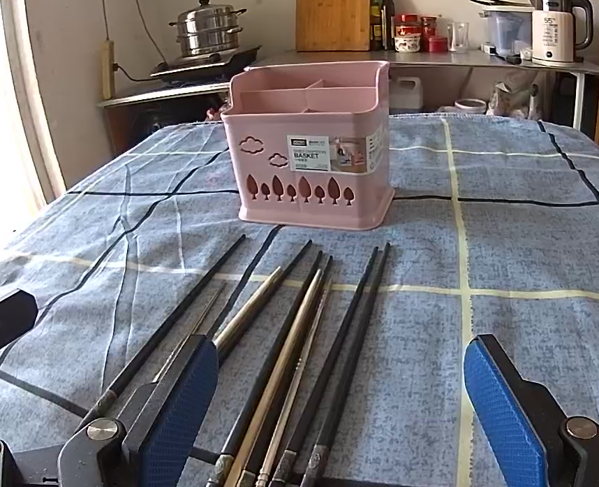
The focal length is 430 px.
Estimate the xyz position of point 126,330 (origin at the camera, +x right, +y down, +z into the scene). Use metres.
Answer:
(-0.131, 0.066, 0.302)

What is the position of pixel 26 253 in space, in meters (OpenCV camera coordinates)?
(-0.322, 0.013, 0.431)

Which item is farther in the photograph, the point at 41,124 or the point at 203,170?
the point at 41,124

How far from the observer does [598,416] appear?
176 mm

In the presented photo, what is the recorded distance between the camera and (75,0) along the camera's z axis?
1.268m

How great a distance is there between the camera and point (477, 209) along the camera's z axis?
0.393 meters

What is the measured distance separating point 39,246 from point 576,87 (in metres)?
1.426

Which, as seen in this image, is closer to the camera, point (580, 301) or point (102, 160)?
point (580, 301)

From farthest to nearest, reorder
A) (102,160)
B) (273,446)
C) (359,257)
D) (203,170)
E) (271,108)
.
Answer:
(102,160), (203,170), (271,108), (359,257), (273,446)

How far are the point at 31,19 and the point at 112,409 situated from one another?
1483 millimetres

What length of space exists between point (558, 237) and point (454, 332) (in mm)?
158

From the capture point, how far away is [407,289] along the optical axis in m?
0.301

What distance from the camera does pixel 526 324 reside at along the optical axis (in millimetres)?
251

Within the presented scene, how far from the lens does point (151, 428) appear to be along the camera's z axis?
0.254 feet

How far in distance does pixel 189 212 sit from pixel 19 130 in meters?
1.269

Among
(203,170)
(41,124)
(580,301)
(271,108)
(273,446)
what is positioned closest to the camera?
(273,446)

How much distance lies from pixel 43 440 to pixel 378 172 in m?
0.345

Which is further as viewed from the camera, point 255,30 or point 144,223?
point 255,30

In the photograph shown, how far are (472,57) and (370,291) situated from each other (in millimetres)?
1286

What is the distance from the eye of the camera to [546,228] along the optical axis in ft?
1.122

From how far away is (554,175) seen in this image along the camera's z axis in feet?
1.409

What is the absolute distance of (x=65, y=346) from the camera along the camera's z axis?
0.288 meters

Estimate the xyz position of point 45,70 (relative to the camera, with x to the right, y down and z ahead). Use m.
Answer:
(-0.911, -0.596, 1.237)
